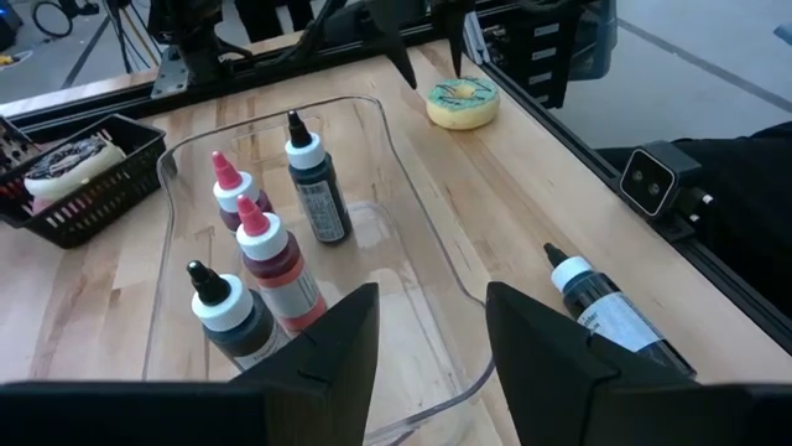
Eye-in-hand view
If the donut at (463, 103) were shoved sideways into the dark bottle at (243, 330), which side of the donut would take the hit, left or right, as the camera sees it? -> Left
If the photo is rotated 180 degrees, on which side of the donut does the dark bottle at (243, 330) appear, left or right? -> Right
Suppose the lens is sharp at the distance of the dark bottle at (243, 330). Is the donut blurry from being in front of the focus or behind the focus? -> Behind the focus
